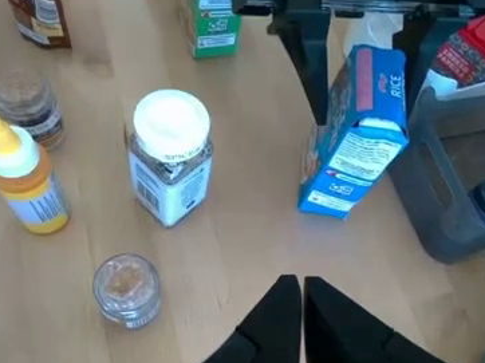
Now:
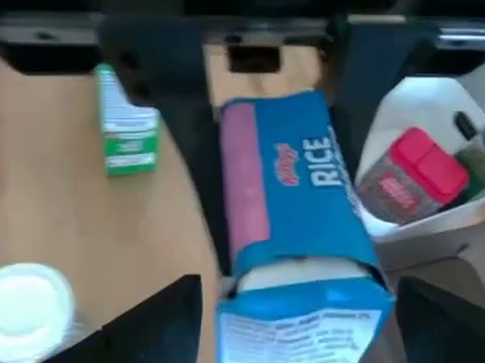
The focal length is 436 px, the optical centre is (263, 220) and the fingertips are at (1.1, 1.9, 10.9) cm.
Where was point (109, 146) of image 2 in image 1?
[200, 26]
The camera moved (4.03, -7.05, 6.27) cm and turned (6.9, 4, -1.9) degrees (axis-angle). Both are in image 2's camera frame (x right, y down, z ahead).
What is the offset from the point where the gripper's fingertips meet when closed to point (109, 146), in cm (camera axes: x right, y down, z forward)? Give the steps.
Same point in image 1: (200, 26)
Lens distortion: small
With the camera's turn undone = (200, 26) rotated by (-6.9, -4, 1.9) degrees = (178, 82)
Disparity in x = 178 − 109 = 69 px
Pixels from centre = 178 − 263 = -85 px
Depth = (focal length × move right − pixels from centre × move ahead) ÷ disparity = (436 × 4.03 − (-85) × 6.27) ÷ 69 = (1757.08 − (-532.95)) ÷ 69 = 2290.03 ÷ 69 = 33.2 cm
Right of the camera = (x − centre x) × depth ÷ focal length = (109 − 263) × 33.2 ÷ 436 = -11.7 cm
Down from the camera = (y − centre y) × depth ÷ focal length = (146 − 220) × 33.2 ÷ 436 = -5.6 cm
From the fingertips = (right, down, depth) − fingertips = (-11.7, -5.6, 33.2) − (1.1, 1.9, 10.9) = (-12.8, -7.5, 22.3) cm
Between the fingers? no
